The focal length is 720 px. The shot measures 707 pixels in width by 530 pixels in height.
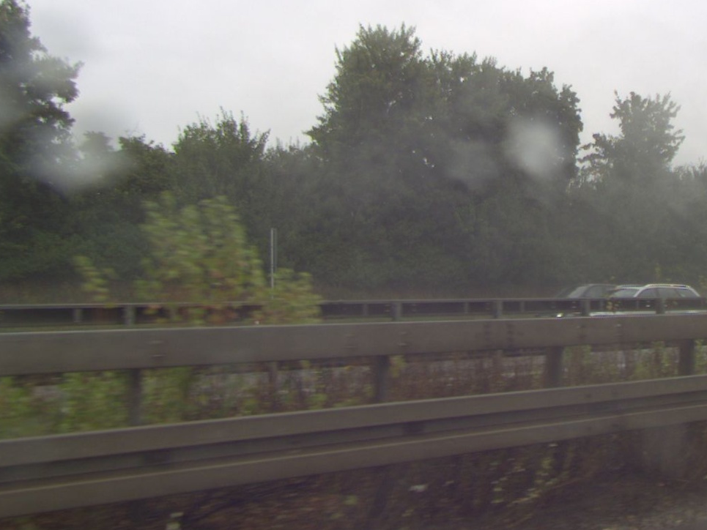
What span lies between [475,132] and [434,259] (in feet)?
21.1

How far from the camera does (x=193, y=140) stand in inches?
1202

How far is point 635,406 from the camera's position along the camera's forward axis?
15.2 ft

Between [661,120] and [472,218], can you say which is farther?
[661,120]

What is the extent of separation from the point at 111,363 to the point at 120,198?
84.5ft

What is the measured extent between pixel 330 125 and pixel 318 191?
9.76ft

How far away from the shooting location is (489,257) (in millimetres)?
32370

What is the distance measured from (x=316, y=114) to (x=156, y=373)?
110ft

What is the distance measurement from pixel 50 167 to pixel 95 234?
2.70 metres

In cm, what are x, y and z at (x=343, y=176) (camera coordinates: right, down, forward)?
(-36, -377, 3206)

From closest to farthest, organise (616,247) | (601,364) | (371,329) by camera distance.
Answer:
1. (371,329)
2. (601,364)
3. (616,247)

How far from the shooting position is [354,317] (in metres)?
4.07

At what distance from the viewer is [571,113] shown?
36100 millimetres

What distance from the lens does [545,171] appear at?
35451 millimetres

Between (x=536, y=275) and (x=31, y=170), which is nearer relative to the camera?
(x=31, y=170)

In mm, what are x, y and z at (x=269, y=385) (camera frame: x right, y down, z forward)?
(-428, 606, 3865)

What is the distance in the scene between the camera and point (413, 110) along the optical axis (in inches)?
1198

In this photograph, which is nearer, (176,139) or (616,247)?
(176,139)

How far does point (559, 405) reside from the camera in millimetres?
4370

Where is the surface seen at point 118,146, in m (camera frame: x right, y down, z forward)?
(-8.96, -4.40, 29.18)

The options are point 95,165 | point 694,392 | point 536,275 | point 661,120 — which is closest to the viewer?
point 694,392

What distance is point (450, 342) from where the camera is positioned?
4226 millimetres

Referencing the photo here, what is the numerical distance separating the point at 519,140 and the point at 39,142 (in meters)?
21.1
